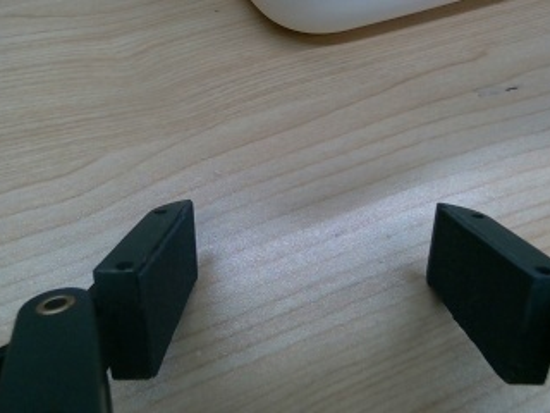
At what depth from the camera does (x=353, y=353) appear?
0.319 ft

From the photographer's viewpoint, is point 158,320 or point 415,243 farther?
point 415,243

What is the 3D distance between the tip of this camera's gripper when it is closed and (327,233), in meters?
0.006

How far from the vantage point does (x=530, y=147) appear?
0.130 meters

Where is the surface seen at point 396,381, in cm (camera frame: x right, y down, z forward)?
(3.1, 4.4, 9.4)

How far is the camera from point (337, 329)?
0.329 ft

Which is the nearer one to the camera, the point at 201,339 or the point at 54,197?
the point at 201,339

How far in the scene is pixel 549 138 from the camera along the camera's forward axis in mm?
132

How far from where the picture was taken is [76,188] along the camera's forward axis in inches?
4.77

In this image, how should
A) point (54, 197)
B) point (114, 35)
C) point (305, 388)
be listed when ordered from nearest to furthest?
point (305, 388) < point (54, 197) < point (114, 35)

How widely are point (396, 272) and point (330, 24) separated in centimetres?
10.0

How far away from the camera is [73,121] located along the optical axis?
0.135 metres

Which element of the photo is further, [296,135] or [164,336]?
[296,135]

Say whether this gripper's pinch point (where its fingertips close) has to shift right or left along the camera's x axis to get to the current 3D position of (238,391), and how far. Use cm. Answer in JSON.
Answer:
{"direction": "left", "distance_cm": 1.9}

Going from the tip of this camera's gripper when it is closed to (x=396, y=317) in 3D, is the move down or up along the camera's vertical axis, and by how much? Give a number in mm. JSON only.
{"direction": "down", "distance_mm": 23}

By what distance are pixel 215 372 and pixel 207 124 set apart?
0.082 metres

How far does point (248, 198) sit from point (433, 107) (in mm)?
79

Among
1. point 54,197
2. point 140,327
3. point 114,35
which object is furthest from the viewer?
point 114,35

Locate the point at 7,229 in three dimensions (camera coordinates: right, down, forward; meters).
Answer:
(-0.082, 0.007, 0.114)

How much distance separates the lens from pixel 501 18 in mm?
165

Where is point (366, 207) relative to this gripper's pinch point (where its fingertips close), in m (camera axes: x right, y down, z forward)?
(0.019, -0.007, 0.005)

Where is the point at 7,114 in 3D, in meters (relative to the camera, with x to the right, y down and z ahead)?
(-0.098, -0.034, 0.136)

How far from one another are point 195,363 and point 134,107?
3.68 inches

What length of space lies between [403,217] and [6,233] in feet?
0.400

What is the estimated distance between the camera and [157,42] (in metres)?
0.156

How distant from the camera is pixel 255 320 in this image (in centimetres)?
10.1

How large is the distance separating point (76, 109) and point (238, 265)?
8.7 centimetres
